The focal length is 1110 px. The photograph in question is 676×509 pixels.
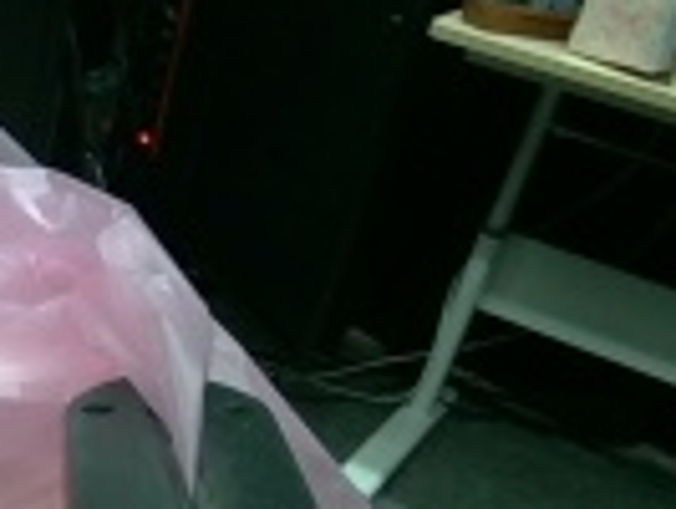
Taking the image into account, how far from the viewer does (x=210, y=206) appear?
2.050 metres

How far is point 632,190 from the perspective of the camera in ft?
6.670

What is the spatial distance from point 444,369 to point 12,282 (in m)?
1.890

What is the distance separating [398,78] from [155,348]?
160.2cm

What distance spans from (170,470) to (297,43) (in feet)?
5.846

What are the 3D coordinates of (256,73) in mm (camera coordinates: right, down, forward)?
(-144, -302, 1927)

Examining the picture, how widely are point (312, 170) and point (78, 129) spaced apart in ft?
1.456

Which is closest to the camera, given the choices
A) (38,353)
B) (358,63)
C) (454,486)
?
(38,353)

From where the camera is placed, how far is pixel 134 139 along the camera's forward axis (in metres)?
2.133

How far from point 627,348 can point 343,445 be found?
486 millimetres

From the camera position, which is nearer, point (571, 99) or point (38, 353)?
point (38, 353)

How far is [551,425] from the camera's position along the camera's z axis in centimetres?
220.4

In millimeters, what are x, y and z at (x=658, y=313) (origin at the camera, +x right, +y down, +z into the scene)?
(502, 103, 1979)

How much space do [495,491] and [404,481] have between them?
0.162 metres

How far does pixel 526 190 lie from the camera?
1934mm

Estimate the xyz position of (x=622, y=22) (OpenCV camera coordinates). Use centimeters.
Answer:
(32.3, -27.0, 147.9)

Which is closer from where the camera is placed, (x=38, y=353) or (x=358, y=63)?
(x=38, y=353)

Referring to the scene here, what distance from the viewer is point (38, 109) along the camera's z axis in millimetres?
1618

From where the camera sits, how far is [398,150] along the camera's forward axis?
5.892 feet

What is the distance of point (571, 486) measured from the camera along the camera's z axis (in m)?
2.044

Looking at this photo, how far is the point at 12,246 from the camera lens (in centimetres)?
14.2

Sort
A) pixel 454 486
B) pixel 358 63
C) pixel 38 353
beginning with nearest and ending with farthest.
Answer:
pixel 38 353 < pixel 358 63 < pixel 454 486
